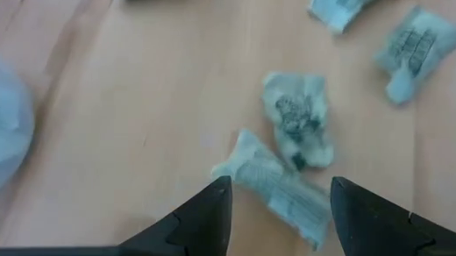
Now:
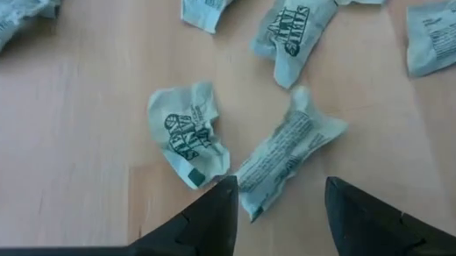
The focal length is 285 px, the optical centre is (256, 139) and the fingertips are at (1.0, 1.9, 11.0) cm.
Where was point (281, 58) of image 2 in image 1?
[402, 75]
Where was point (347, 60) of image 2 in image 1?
out of view
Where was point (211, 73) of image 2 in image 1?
[326, 69]
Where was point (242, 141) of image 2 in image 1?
[344, 140]
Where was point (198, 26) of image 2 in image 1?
[323, 20]
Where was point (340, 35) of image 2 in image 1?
out of view
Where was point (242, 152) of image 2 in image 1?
[342, 151]
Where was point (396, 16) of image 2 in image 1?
out of view
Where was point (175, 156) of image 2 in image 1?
[284, 136]
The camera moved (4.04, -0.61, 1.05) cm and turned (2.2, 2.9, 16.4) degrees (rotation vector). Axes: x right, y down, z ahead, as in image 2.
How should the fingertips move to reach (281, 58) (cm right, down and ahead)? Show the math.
Match in image 1: (402, 75)
Lens distortion: small
Corrected for the turn = (402, 75) rotated by (-2.2, -2.9, -16.4) degrees = (362, 52)
Shift in x = 362 - 281 = 81 px
Pixels from centre = 362 - 256 = 106 px
Depth = (focal length * move right - pixels from centre * move ahead) / shift = (285 * 4.04 - 106 * 1.05) / 81 = (1151.4 - 111.3) / 81 = 1040.1 / 81 = 12.8 cm
Right of the camera = (x - centre x) * depth / focal length = (281 - 256) * 12.8 / 285 = 1.1 cm
Down from the camera = (y - centre y) * depth / focal length = (58 - 139) * 12.8 / 285 = -3.6 cm
Offset = (right, down, depth) - fingertips = (1.1, -3.6, 12.8) - (1.0, 1.9, 11.0) = (0.1, -5.5, 1.8) cm
If I closed now, would that point be between the fingertips? no
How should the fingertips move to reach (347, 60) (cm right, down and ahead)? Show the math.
Match in image 1: out of view, so can't triangulate
Depth: about 13.5 cm
Right of the camera = (x - centre x) * depth / focal length = (347 - 256) * 13.5 / 285 = 4.3 cm
Down from the camera = (y - centre y) * depth / focal length = (60 - 139) * 13.5 / 285 = -3.7 cm
Offset = (right, down, depth) - fingertips = (4.3, -3.7, 13.5) - (1.0, 1.9, 11.0) = (3.3, -5.6, 2.5) cm
If I closed now, would that point be between the fingertips? no
